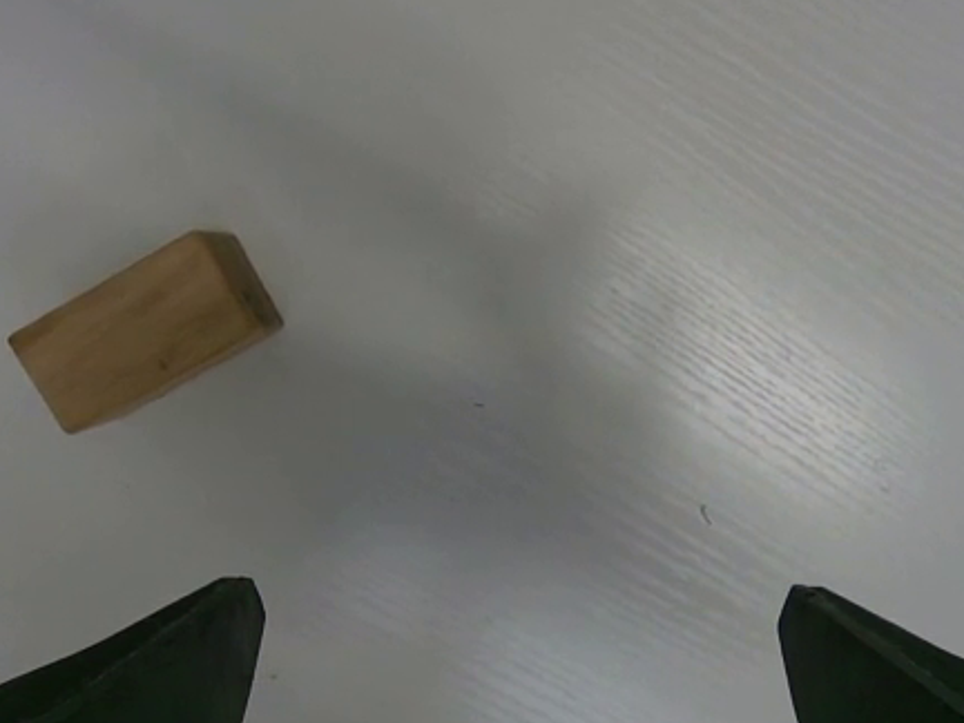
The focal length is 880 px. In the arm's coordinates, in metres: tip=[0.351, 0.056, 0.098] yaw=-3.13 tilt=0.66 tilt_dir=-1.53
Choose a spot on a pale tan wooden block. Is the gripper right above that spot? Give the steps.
Pale tan wooden block: at (184, 309)
Spot straight below the gripper: (525, 478)
Error right in the image ≈ -0.086 m
Error up in the image ≈ 0.050 m
Image right, in the arm's axes = (cos(yaw), sin(yaw)) = (cos(-3.13), sin(-3.13)) = (-1.000, -0.012)
Image up, in the arm's axes = (-sin(yaw), cos(yaw)) = (0.012, -1.000)
Move = error right × image right + error up × image up = -0.086 × (-1.000, -0.012) + 0.050 × (0.012, -1.000) = (0.087, -0.049) m
Goal = tip + move = (0.351, 0.056) + (0.087, -0.049) = (0.438, 0.007) m
Length of the move = √(0.087² + (-0.049)²) = 0.100 m
Lined up (within 0.02 m)? 0.100 ≥ 0.02, so no
